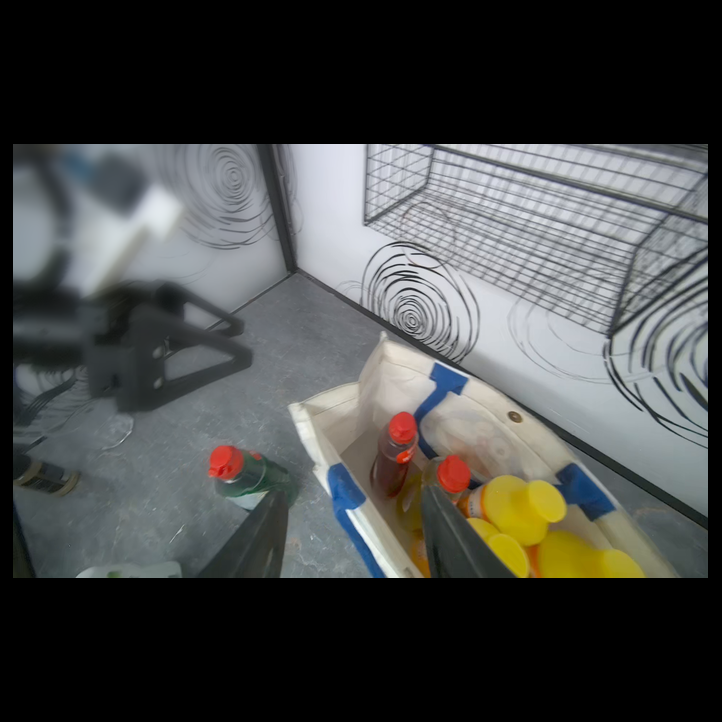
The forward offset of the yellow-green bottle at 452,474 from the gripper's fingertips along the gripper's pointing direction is 0.103 m.
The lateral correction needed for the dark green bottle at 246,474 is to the left.
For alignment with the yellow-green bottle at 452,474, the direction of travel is right.
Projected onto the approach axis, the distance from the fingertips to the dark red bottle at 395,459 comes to 0.146 m.
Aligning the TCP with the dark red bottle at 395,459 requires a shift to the right.
